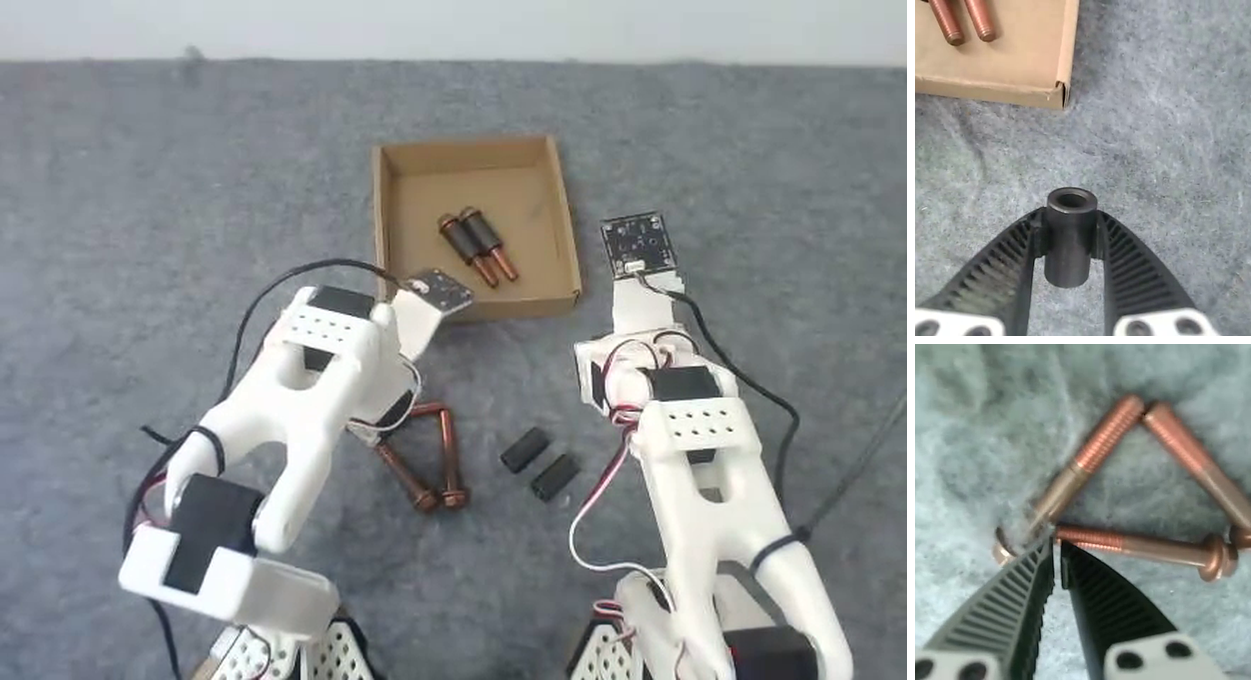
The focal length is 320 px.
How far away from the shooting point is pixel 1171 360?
9.6cm

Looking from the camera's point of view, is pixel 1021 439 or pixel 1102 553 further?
pixel 1102 553

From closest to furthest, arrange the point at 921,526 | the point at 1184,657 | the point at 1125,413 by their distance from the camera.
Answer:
the point at 1184,657 < the point at 1125,413 < the point at 921,526

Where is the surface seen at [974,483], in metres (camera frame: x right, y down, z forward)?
(-0.039, -0.010, 0.115)

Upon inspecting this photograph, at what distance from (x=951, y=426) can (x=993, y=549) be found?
51mm

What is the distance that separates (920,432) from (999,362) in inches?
1.38

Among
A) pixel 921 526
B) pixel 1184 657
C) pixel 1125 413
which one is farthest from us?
pixel 921 526

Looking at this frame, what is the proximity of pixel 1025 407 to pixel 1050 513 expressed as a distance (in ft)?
0.127

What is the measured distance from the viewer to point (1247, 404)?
0.105 metres

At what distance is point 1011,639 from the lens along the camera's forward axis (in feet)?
0.265

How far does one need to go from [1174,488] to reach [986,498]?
7.2cm

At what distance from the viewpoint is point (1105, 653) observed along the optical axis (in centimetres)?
7.9

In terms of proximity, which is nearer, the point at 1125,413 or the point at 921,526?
the point at 1125,413

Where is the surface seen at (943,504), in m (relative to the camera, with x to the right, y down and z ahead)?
(-0.052, -0.003, 0.119)

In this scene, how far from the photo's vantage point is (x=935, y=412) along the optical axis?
10.1 centimetres

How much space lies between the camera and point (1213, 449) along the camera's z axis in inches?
4.47

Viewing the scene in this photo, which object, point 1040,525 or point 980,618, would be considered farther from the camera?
point 1040,525

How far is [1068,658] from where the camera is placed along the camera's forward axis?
7.04 inches

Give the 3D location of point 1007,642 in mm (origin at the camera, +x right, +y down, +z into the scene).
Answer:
(-19, 33, 80)

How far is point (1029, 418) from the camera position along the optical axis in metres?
0.104

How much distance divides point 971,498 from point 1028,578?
39mm

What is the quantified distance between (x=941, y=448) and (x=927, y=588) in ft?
0.228

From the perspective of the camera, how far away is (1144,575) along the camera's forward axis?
0.480 ft
